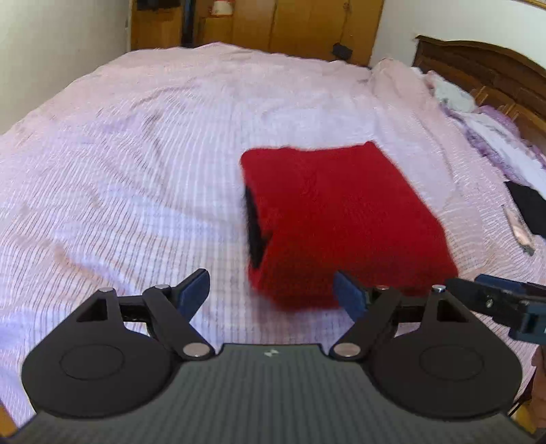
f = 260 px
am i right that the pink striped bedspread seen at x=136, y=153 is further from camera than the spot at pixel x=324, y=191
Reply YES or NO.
YES
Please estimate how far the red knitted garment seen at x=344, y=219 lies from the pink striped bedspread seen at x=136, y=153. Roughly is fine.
I get 39 cm.
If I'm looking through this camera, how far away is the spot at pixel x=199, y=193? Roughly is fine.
It's 37 cm away.
